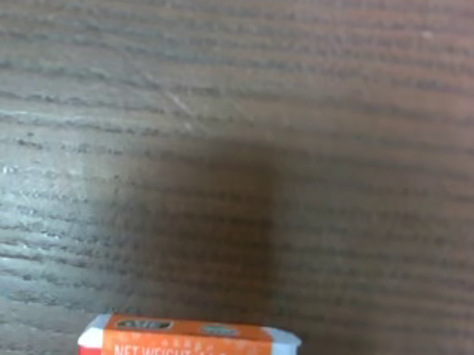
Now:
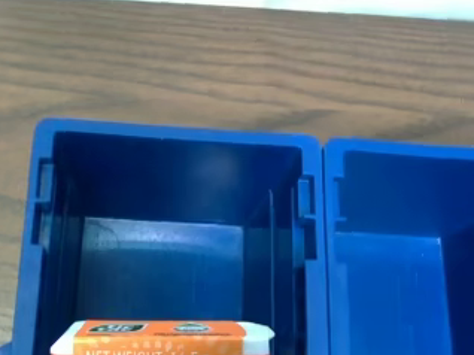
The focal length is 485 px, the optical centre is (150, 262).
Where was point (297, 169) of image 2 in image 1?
out of view
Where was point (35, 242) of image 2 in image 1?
out of view
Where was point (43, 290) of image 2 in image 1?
out of view
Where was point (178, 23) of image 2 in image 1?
out of view
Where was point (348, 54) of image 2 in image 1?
out of view
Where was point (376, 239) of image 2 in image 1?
out of view
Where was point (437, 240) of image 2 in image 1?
out of view
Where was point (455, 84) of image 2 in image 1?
out of view
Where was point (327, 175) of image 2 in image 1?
out of view
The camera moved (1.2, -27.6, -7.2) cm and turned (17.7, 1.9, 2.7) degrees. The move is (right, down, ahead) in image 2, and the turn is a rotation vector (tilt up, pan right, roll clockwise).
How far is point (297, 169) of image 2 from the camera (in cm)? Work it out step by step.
Same point in image 1: out of view, so can't triangulate
Depth by eye ≈ 16.8 cm
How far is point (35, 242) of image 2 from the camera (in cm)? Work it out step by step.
Same point in image 1: out of view, so can't triangulate
Depth by eye ≈ 15.4 cm
